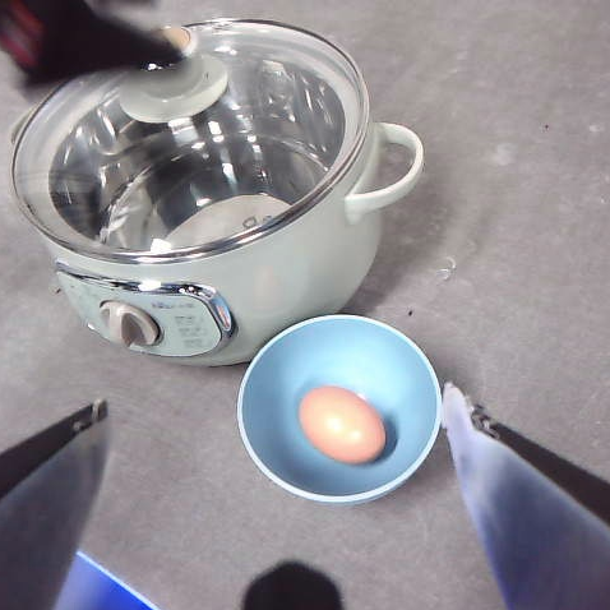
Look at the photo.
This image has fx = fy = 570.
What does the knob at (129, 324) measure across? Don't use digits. thirty millimetres
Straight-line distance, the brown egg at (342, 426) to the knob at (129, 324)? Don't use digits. one hundred forty-four millimetres
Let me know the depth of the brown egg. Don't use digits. three hundred forty-eight millimetres
